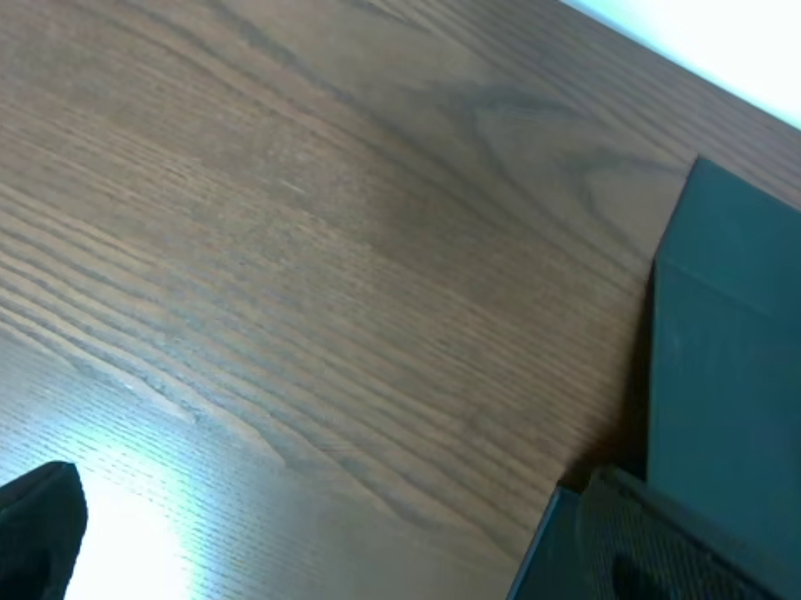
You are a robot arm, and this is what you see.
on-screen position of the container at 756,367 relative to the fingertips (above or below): above
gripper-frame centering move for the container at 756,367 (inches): right: 11 and down: 5
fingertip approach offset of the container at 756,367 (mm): 216
